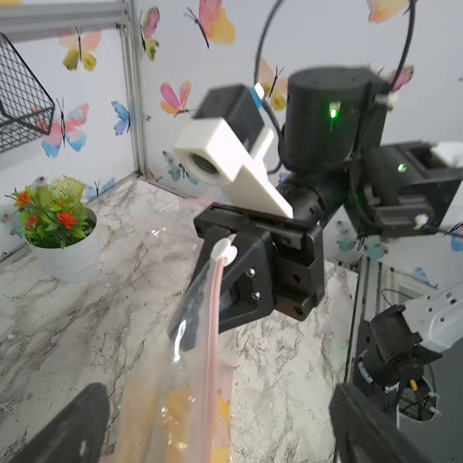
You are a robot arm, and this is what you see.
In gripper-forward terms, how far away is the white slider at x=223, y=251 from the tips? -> about 4 in
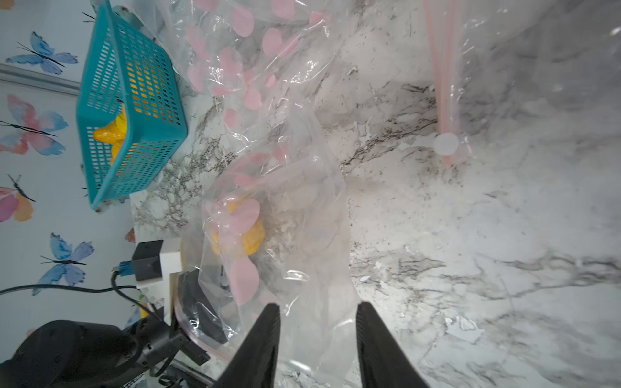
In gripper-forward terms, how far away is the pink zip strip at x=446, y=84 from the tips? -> about 5 in
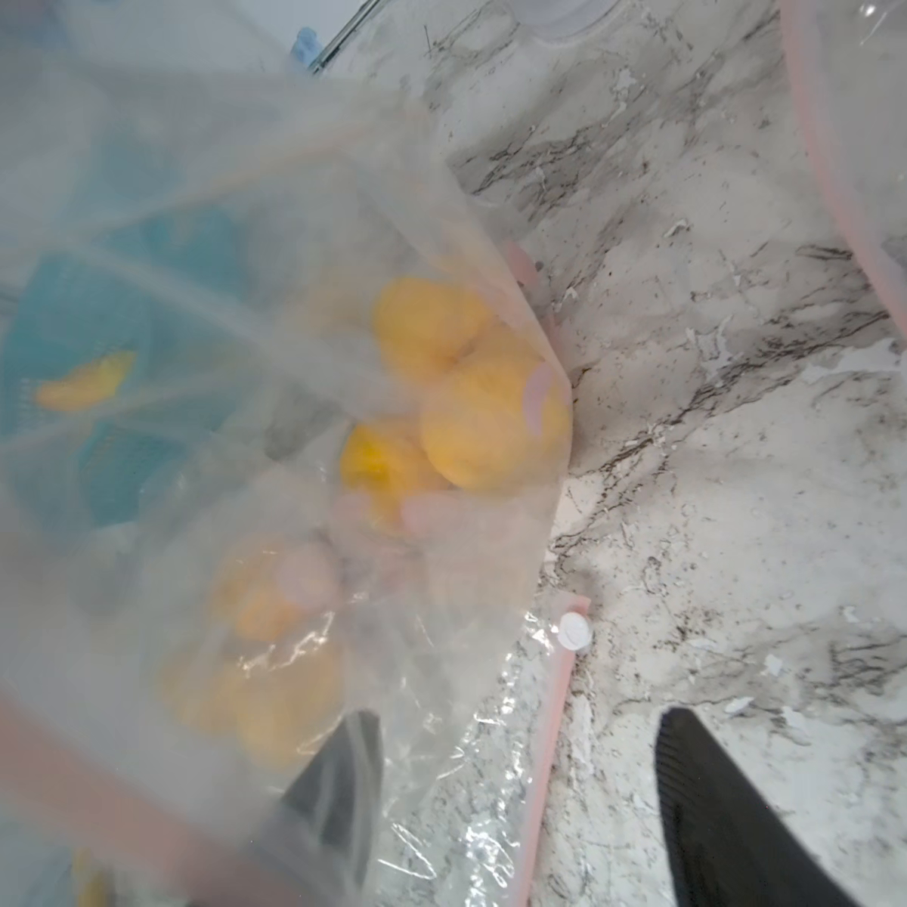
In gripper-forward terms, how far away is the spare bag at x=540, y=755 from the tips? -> about 4 in
